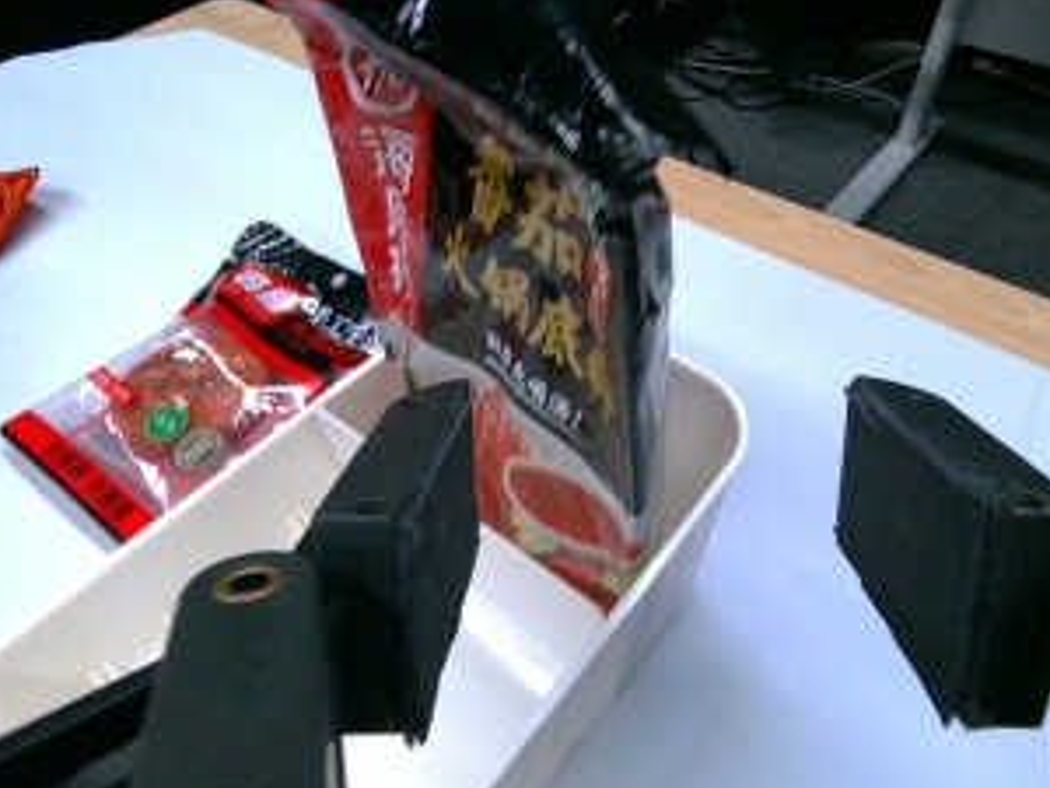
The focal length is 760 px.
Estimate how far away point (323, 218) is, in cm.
42.6
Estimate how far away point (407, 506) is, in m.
0.073
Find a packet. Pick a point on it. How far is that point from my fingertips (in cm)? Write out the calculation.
Where the fingertips would meet: pixel (653, 440), depth ~ 11.2 cm
Packet: pixel (148, 425), depth ~ 30.2 cm
Ahead = object depth - fingertip depth = 30.2 - 11.2 = 19.0 cm
Right of the fingertips ~ -18.7 cm
Down from the fingertips ~ 0.8 cm
Straight-line distance = sqrt(ahead**2 + right**2 + down**2) = sqrt(19.0**2 + (-18.7)**2 + 0.8**2) = 26.7 cm
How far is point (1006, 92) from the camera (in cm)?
185.2
